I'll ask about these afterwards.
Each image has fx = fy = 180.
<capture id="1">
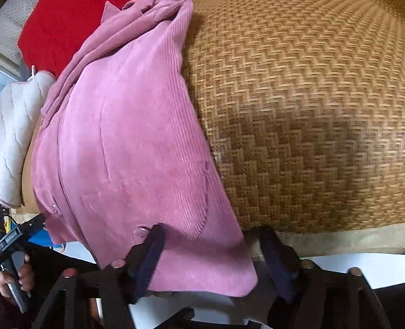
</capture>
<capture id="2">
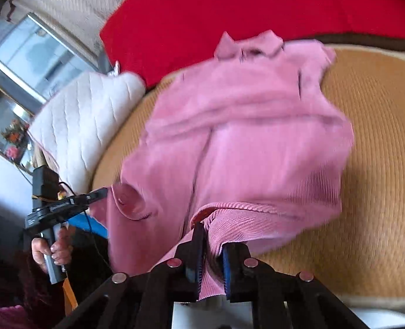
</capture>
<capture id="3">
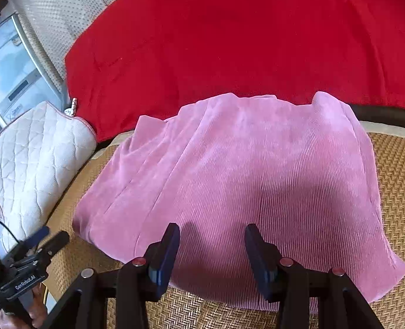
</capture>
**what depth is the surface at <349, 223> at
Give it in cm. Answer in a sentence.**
The scene depth at the surface at <349, 223> is 9.6 centimetres.

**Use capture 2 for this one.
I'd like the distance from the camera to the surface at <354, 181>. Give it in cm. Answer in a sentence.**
Looking through the camera, the surface at <354, 181> is about 17.8 centimetres away.

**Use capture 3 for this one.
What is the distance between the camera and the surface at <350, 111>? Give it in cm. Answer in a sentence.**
From the lens, the surface at <350, 111> is about 17.4 centimetres away.

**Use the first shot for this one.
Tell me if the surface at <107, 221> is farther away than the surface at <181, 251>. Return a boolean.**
True

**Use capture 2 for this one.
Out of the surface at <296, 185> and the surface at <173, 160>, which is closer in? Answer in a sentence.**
When the surface at <296, 185> and the surface at <173, 160> are compared by distance to the camera, the closer is the surface at <296, 185>.

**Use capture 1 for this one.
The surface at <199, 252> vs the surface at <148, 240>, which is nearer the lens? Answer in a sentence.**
Between the surface at <148, 240> and the surface at <199, 252>, the nearer to the camera turns out to be the surface at <148, 240>.

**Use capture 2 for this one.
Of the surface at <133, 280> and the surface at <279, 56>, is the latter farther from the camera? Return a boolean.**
True

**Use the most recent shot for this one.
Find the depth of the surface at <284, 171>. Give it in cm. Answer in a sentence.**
The surface at <284, 171> is at a depth of 15.4 centimetres.

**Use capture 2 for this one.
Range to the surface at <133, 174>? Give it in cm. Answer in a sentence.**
By my estimate, the surface at <133, 174> is 29.2 centimetres from the camera.

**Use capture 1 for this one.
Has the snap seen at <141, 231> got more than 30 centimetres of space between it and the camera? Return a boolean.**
False

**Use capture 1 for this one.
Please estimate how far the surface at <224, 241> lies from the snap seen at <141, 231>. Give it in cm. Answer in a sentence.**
The Euclidean distance from the surface at <224, 241> to the snap seen at <141, 231> measures 6.8 centimetres.

